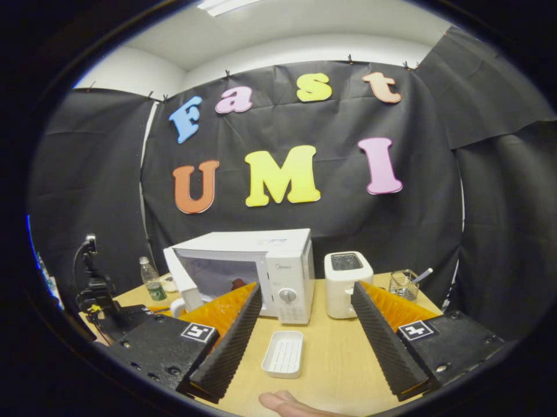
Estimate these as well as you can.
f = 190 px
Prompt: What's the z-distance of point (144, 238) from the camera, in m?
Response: 1.011

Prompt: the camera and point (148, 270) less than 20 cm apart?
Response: No.

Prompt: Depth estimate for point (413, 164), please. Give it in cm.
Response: 70.0

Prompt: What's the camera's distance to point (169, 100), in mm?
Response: 1071

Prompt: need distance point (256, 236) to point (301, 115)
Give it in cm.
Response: 73.4

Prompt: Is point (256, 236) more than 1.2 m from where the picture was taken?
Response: No.

